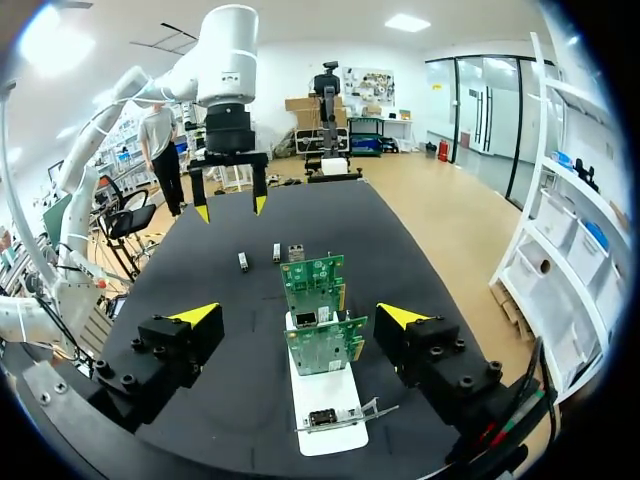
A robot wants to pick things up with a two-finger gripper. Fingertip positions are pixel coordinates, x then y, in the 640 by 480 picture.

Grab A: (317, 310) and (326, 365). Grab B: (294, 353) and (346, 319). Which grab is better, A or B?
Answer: A

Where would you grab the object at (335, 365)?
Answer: [[277, 344], [371, 328]]

